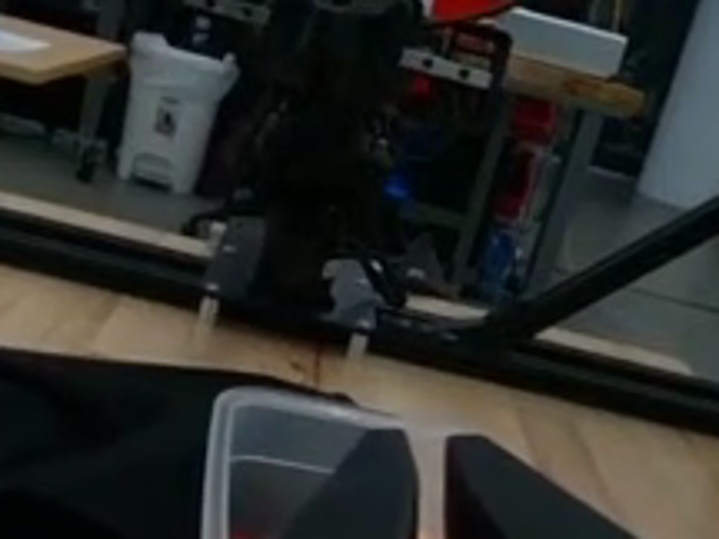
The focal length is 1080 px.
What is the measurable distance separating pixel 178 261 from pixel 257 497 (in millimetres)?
426

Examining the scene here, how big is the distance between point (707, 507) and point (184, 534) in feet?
1.32

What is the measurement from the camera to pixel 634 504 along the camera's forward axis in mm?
665

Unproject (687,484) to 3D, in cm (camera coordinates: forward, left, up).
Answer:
(71.9, -21.9, -14.4)

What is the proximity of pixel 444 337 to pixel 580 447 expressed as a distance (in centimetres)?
13.5

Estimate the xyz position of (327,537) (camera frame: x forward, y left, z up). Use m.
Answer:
(0.080, 0.002, -0.020)

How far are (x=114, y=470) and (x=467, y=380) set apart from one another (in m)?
0.42

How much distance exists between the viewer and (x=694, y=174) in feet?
16.63

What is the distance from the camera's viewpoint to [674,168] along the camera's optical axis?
5.07m

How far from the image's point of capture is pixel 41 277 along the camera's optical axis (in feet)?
2.54

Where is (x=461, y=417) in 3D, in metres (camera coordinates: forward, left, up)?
(0.723, -0.068, -0.100)

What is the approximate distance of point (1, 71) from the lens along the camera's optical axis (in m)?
2.20

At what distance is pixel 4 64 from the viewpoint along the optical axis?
2206 mm

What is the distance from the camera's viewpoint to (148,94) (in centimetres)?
350.1

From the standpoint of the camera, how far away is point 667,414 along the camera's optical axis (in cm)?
82.4

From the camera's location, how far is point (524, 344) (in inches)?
33.12
